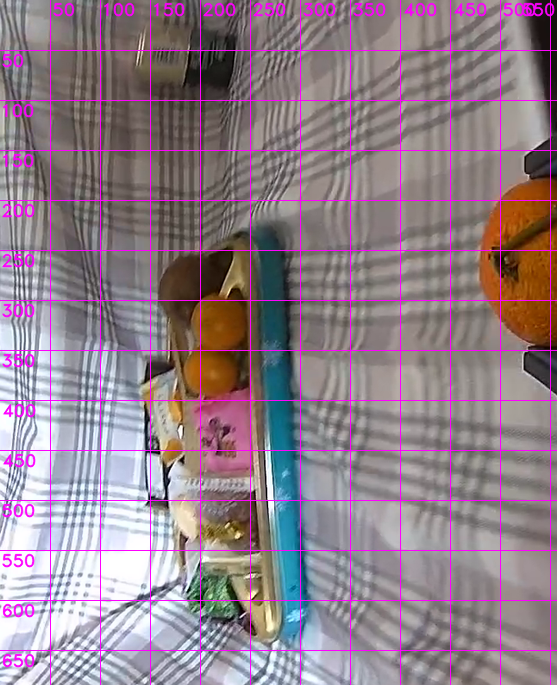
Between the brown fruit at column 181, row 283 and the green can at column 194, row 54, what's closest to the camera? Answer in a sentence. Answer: Of the brown fruit at column 181, row 283 and the green can at column 194, row 54, nearest the camera position is the brown fruit.
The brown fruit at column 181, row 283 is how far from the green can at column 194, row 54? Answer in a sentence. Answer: Taking depth into account, the green can at column 194, row 54 and the brown fruit at column 181, row 283 are 9.0 inches apart.
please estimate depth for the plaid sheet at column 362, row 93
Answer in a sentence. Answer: In this image, the depth of the plaid sheet at column 362, row 93 is roughly 14.1 inches.
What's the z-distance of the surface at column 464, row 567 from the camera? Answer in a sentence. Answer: The scene depth at the surface at column 464, row 567 is 10.8 inches.
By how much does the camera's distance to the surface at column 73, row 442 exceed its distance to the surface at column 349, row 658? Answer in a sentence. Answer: Behind the surface at column 349, row 658, at a greater camera distance, sits the surface at column 73, row 442, by 6.8 inches.
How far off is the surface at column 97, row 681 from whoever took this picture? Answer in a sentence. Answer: The depth of the surface at column 97, row 681 is 19.5 inches.
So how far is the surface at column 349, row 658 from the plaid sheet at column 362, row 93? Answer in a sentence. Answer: The vector from the surface at column 349, row 658 to the plaid sheet at column 362, row 93 has a length of 13.9 inches.
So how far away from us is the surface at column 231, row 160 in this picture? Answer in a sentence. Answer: The surface at column 231, row 160 has a depth from the camera of 21.1 inches.
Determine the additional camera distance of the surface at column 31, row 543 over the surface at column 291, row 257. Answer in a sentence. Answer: The additional distance from the camera to the surface at column 31, row 543, beyond the surface at column 291, row 257, is 3.4 inches.
